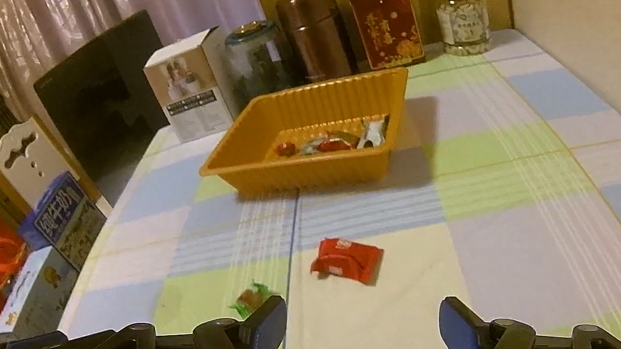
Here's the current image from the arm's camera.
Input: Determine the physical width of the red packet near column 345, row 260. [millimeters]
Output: 37 mm
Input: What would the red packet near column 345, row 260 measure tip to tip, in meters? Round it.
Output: About 0.06 m.
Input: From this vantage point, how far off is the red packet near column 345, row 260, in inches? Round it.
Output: Maybe 15 in.
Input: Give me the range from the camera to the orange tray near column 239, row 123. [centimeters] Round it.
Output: Around 58 cm.
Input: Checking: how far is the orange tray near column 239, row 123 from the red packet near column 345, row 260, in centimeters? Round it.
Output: approx 33 cm
